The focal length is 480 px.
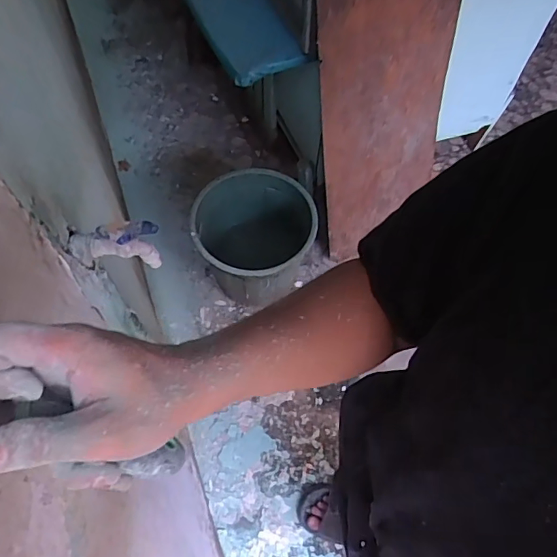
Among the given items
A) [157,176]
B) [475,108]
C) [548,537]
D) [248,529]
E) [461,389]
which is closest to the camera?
[548,537]

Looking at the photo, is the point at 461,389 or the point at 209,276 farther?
the point at 209,276

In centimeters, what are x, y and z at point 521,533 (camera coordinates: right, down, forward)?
(12.2, 12.8, 24.1)

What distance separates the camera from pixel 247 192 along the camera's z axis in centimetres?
146.9

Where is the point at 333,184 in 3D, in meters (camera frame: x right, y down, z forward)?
(0.159, -0.273, 1.390)

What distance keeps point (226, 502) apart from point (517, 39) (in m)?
1.576

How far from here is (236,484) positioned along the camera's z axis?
53.84 inches

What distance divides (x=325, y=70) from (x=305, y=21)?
5.07 inches

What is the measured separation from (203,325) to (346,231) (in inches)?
21.75

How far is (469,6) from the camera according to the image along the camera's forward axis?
3.890 ft

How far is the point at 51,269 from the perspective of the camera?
0.535m

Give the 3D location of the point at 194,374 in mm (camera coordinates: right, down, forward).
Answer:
(-47, 54, 281)

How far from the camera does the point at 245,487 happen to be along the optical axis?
137.1 cm

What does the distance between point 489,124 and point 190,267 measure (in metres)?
1.225

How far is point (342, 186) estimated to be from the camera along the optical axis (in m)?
1.438

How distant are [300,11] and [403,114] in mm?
416

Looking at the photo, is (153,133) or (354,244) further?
(153,133)

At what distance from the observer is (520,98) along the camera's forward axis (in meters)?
2.081

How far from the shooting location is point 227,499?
1350 millimetres

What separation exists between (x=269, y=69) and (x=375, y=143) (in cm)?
40.1

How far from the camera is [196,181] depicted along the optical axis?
71.59 inches

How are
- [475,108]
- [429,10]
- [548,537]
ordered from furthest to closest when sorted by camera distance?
1. [475,108]
2. [429,10]
3. [548,537]

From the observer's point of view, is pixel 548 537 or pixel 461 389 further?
pixel 461 389
